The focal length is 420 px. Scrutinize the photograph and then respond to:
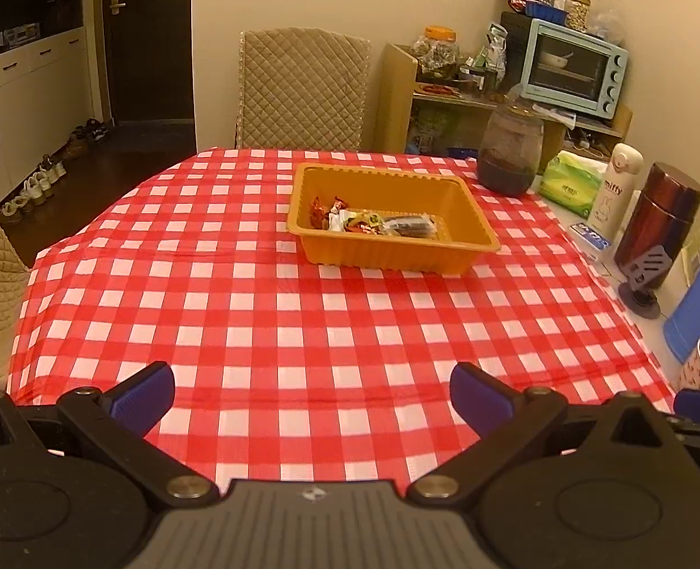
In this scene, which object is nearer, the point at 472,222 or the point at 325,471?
the point at 325,471

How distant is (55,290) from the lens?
0.46 meters

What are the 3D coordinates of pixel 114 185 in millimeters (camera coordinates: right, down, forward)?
(-1376, -575, 2161)

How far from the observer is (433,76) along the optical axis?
1.33 metres

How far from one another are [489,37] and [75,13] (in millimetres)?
2781

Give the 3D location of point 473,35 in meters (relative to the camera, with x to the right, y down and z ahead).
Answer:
(0.497, -0.945, 1.381)

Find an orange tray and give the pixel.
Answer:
(472, 239)

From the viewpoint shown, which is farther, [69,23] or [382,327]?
[69,23]

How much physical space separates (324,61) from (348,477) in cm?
126.0

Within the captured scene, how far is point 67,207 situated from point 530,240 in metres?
2.28

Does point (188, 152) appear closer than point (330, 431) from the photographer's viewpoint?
No

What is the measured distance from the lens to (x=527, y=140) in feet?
2.35

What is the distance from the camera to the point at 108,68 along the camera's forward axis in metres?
2.58

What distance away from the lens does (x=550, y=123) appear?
1.31 meters

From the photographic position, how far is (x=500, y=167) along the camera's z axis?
2.463ft

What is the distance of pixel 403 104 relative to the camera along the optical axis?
1.24 m

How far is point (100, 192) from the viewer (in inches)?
82.10

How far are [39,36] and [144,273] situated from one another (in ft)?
8.96
